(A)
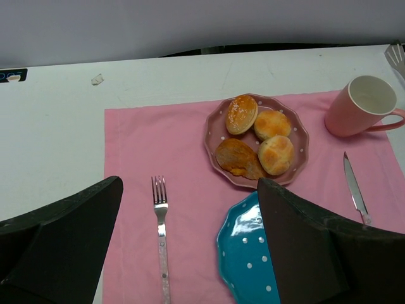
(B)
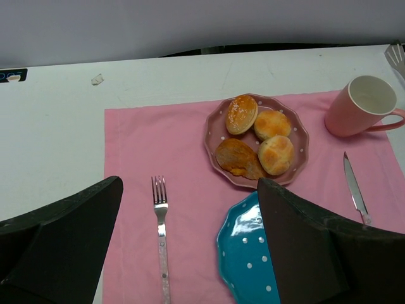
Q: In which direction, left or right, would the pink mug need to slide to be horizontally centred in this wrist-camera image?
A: left
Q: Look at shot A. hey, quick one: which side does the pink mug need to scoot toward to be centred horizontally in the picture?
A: left
